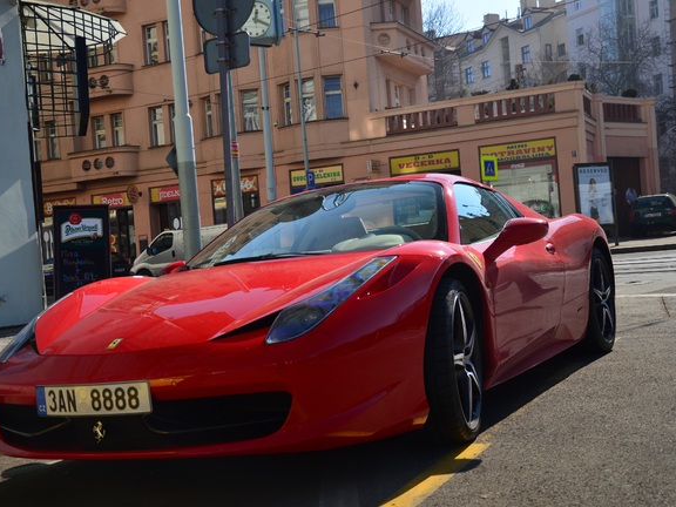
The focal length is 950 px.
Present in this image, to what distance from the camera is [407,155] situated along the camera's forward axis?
1298 inches

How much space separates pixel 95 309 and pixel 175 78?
6286mm

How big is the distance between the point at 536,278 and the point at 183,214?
4936 millimetres

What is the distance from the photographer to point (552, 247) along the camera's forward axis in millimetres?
5445

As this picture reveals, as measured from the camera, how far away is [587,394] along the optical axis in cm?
488

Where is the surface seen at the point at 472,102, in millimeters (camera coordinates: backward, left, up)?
(-31760, -4461, 5008)

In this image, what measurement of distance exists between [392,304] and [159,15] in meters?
34.8

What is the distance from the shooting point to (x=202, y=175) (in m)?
35.6

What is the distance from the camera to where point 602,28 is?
66.2m

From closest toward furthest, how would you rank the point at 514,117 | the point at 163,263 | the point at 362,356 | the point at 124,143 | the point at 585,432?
the point at 362,356, the point at 585,432, the point at 163,263, the point at 514,117, the point at 124,143

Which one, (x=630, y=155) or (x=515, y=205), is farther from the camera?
(x=630, y=155)

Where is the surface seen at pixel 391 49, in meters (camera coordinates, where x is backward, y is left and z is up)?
(-34.28, -1.91, 7.30)

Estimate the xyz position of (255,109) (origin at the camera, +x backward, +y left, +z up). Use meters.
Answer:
(-34.75, 3.01, 5.24)

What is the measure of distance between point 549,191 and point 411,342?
28.1m

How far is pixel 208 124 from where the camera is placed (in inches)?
1399

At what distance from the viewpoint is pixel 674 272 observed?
13.3 metres

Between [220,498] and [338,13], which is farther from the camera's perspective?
[338,13]

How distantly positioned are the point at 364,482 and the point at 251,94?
3214 centimetres

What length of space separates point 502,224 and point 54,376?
8.58 feet

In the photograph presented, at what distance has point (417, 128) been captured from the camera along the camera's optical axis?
1291 inches

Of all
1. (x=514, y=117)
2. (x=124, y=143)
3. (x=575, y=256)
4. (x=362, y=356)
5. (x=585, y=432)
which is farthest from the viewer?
(x=124, y=143)

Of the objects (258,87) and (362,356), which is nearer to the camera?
(362,356)

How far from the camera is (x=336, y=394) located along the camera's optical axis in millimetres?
3369
